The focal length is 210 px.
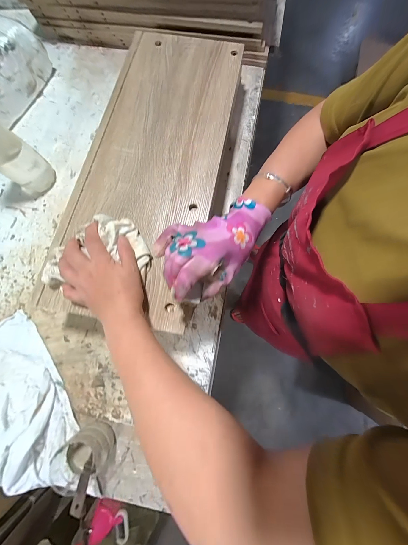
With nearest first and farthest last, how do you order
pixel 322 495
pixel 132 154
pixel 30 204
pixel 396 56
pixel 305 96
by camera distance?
pixel 322 495 → pixel 396 56 → pixel 132 154 → pixel 30 204 → pixel 305 96

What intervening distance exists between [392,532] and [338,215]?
201mm

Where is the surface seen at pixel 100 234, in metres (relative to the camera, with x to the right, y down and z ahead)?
(-0.144, -0.056, 0.306)

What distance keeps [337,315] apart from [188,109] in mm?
426

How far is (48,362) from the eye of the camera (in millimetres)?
415

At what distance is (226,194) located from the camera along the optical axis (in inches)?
17.44

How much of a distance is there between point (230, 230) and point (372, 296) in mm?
149

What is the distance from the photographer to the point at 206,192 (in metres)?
0.34

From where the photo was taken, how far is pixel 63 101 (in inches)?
20.59

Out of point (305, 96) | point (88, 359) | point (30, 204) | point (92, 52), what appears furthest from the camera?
point (305, 96)

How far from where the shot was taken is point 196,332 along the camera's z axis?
0.40 meters

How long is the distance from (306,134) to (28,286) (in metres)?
0.56

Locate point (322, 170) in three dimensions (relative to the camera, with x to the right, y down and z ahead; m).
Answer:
(0.134, -0.115, 0.218)

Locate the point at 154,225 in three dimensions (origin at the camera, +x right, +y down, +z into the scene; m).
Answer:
(-0.077, -0.077, 0.337)

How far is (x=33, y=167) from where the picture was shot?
0.42m

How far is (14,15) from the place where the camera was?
0.62 metres

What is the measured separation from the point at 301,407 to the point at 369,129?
1454 millimetres

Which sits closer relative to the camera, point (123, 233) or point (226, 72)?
point (123, 233)

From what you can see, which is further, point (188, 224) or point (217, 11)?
point (217, 11)

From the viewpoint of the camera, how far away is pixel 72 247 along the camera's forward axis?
302mm

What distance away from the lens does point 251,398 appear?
125.0 cm

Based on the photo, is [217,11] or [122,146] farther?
[217,11]

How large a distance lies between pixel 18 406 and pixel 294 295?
0.48 metres
